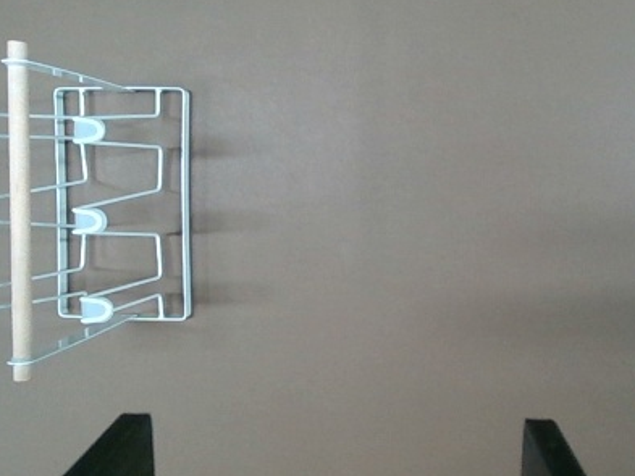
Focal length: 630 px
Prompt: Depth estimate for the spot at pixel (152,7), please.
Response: 618 millimetres

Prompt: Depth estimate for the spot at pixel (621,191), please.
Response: 562 millimetres

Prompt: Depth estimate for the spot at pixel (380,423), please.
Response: 619 millimetres

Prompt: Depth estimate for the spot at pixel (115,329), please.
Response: 654 millimetres

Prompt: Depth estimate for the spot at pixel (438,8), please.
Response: 574 millimetres

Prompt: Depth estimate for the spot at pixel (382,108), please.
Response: 591 millimetres

